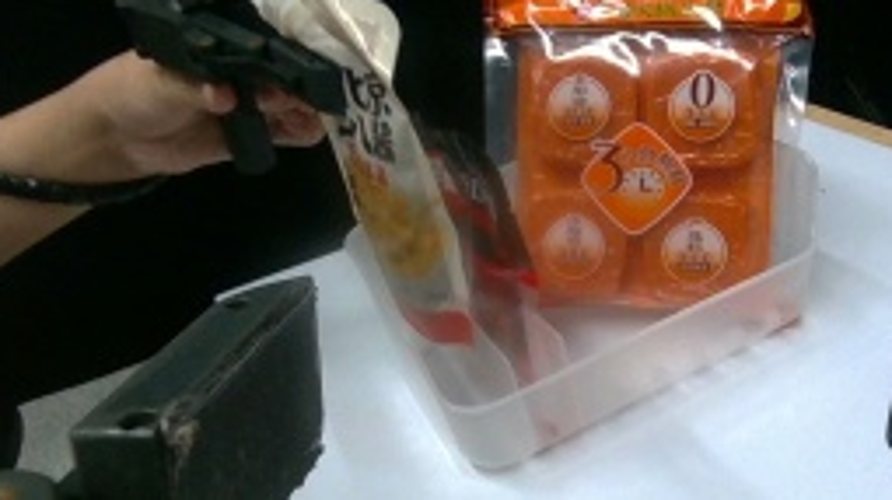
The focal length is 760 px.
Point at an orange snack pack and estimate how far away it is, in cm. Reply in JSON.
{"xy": [648, 36], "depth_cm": 42.0}
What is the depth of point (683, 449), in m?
0.370
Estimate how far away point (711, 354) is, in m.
0.409
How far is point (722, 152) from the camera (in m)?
0.417
